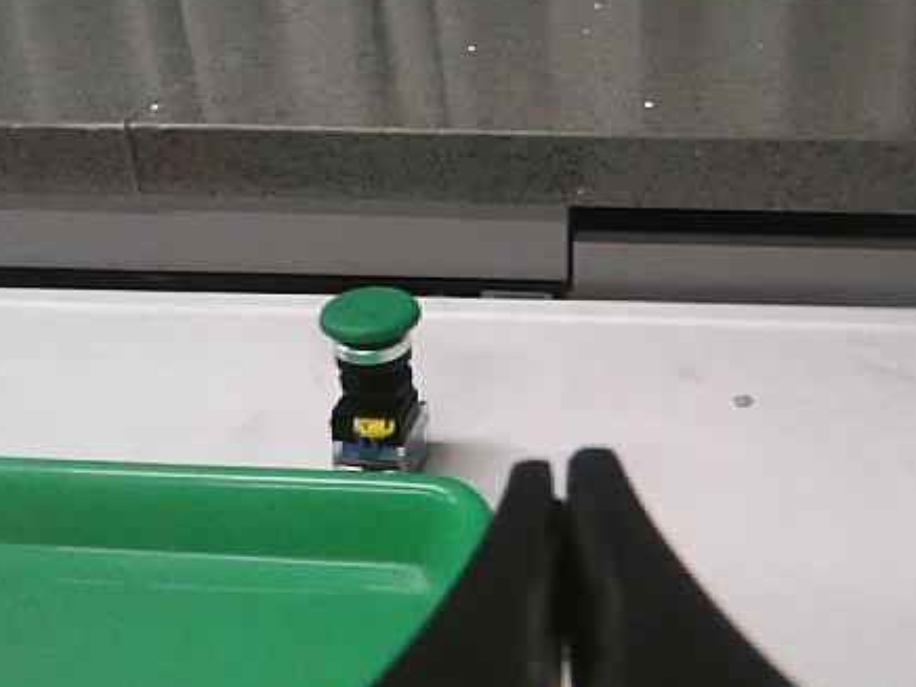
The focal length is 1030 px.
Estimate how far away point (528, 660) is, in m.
0.074
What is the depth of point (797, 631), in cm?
35.0
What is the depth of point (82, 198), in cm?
55.5
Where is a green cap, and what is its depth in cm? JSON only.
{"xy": [377, 316], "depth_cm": 38.7}
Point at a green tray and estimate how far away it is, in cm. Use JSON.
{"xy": [101, 620], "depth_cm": 35.4}
